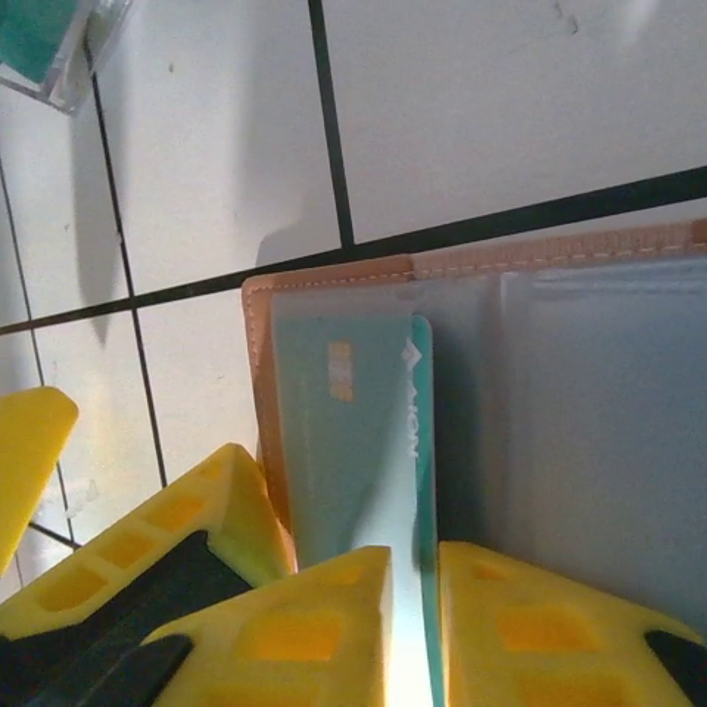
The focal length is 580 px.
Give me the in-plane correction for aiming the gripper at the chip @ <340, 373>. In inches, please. Needs 0.5 in to the left and 0.9 in up to point at the chip @ <340, 373>.
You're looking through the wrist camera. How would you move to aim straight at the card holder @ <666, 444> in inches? Move the gripper 1.3 in to the right and 1.1 in up.
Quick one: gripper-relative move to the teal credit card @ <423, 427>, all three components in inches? Estimate: 0.1 in to the right, 0.8 in up and 0.4 in forward.
